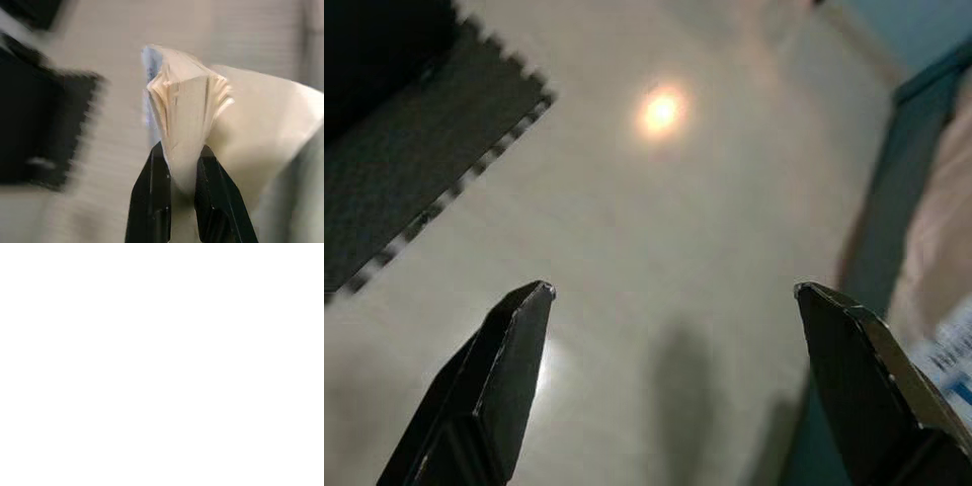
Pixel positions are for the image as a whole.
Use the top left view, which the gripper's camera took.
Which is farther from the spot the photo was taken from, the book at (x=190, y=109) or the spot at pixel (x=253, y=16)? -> The spot at pixel (x=253, y=16) sits farther back.
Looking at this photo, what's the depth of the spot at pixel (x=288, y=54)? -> About 802 mm.
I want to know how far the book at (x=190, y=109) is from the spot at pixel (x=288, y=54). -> The distance is about 913 mm.
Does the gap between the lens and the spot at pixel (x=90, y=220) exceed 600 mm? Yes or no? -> Yes
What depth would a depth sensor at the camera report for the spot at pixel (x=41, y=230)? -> Estimated at 793 mm.
